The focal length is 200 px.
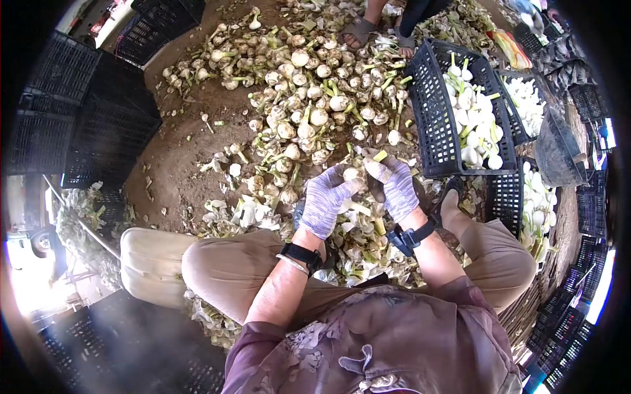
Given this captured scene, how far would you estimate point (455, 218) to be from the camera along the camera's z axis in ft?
1.702

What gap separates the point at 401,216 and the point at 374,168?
0.095 meters

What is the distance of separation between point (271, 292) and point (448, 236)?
2.188 feet

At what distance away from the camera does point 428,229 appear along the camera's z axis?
31.2cm

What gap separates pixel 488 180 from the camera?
607 mm

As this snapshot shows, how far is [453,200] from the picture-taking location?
57.5 centimetres

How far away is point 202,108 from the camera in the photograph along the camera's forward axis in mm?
691

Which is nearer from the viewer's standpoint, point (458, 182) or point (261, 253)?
point (261, 253)

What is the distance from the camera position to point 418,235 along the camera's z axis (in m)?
0.307

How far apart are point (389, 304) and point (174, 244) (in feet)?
2.341

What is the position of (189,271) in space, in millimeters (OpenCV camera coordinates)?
(-218, 130, 288)

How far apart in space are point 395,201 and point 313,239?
0.148 m

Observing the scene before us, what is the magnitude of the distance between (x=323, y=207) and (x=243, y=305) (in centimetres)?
22.8

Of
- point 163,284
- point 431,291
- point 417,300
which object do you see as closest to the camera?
point 417,300

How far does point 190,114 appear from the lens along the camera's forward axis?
0.700 meters

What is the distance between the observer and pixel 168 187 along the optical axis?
0.718 metres

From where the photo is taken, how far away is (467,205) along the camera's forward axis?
0.615 meters

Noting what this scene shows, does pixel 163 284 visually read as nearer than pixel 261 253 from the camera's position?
No

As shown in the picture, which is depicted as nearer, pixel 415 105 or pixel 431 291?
pixel 431 291

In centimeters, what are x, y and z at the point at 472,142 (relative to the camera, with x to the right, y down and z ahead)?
(51.0, -17.6, 47.6)

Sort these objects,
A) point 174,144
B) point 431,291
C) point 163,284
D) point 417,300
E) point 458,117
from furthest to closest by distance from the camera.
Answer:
1. point 174,144
2. point 163,284
3. point 458,117
4. point 431,291
5. point 417,300

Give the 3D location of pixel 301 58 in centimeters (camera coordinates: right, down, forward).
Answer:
(-3.6, -44.9, 53.3)

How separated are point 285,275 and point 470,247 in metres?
0.484
